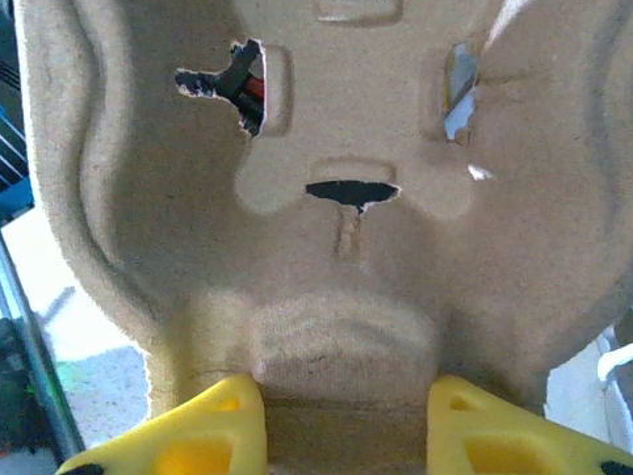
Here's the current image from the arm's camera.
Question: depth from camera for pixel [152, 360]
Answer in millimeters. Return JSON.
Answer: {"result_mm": 90}

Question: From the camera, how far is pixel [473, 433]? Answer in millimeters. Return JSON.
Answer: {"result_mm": 71}

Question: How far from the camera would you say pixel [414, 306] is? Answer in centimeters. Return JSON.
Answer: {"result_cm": 8.7}

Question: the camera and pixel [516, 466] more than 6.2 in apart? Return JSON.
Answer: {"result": false}

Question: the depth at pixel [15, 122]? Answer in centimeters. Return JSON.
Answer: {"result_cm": 64.8}

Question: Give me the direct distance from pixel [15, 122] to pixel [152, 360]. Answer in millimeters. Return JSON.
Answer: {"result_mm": 678}

